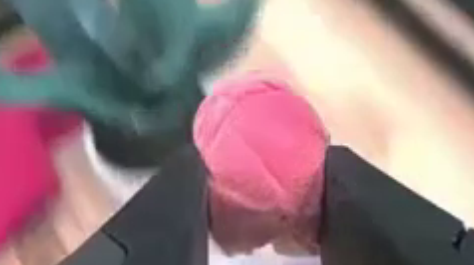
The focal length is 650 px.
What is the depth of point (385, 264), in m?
0.074
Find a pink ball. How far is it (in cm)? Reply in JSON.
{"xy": [261, 138], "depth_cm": 10.2}
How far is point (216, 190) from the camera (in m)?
0.100
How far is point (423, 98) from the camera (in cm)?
51.0
